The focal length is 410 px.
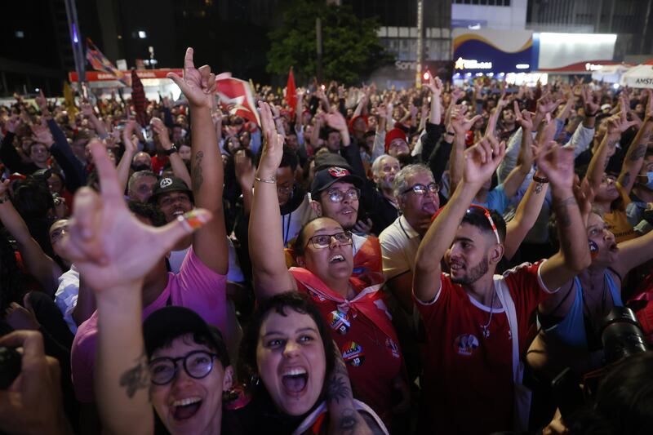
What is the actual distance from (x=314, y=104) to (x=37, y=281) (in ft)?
30.1

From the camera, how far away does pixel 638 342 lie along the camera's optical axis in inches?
65.7

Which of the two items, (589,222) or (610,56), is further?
(610,56)

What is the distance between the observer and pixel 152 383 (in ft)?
4.62

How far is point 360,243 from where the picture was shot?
9.48 feet

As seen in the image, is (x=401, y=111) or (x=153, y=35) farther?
(x=153, y=35)

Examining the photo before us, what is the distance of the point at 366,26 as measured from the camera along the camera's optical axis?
30.3 metres

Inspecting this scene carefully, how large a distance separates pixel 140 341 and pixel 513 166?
191 inches

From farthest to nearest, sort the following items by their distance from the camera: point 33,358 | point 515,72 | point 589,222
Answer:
1. point 515,72
2. point 589,222
3. point 33,358

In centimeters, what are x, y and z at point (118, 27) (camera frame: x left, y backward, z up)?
(2154, -4231, 1972)

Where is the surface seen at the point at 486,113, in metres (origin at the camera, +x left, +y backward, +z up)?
(-4.27, -10.87, 2.76)

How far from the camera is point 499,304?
2.11 metres

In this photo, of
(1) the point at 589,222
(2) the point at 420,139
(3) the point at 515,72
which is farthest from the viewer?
(3) the point at 515,72

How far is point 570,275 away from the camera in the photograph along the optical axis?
2.02 meters

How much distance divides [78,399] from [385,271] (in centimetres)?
186

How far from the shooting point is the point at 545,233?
389cm

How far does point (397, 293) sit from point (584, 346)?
1049 millimetres

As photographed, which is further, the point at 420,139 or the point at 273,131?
the point at 420,139

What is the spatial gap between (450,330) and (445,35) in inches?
1671

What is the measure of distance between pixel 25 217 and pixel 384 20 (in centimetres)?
4036

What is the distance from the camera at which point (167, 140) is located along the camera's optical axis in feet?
13.2

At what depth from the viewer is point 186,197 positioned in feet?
10.5

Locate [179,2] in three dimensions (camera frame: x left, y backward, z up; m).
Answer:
(14.96, -41.69, 22.01)
